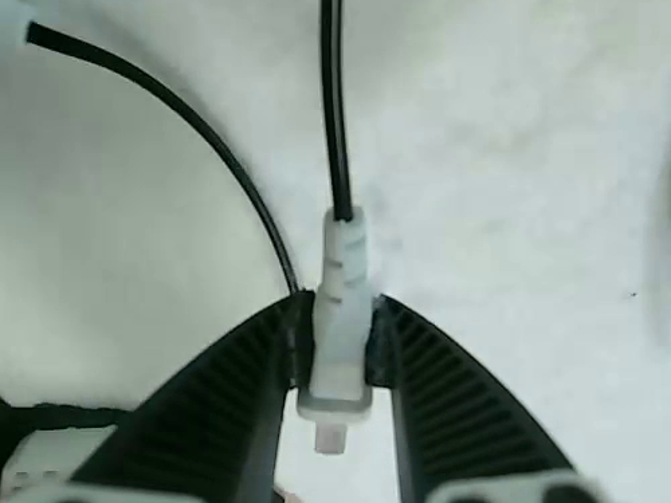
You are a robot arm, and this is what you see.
[request] Could you estimate how far the small white two-prong plug @ (x=341, y=268) is from the camera? Roughly is fine.
[reply] about 0.12 metres
[request] How far is the point at (x=481, y=345) from me, looking through this camera? Roughly is fine.
[reply] about 0.19 metres
[request] i need the depth for the point at (x=358, y=326)
Roughly is fine.
[reply] about 0.12 metres
[request] Judging by depth only, is the point at (x=210, y=157) nearer to the viewer than the point at (x=285, y=490)? Reply YES or NO.
[reply] YES
